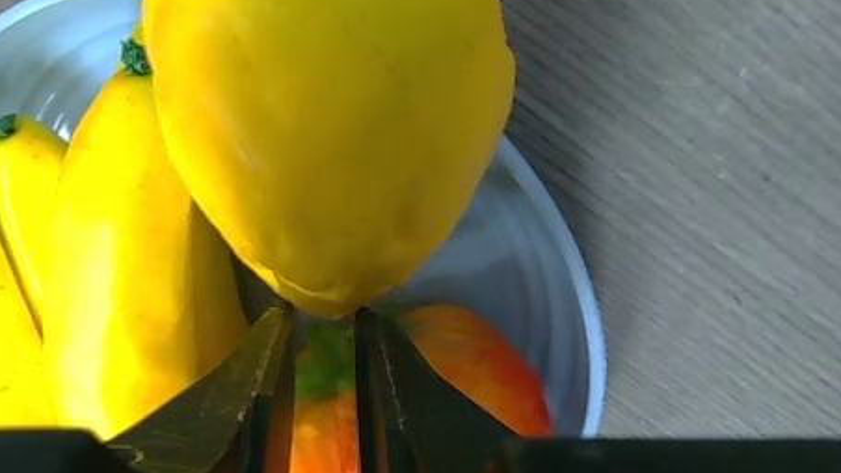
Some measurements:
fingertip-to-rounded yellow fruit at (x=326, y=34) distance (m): 0.07
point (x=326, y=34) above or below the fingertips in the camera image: above
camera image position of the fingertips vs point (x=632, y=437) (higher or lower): higher
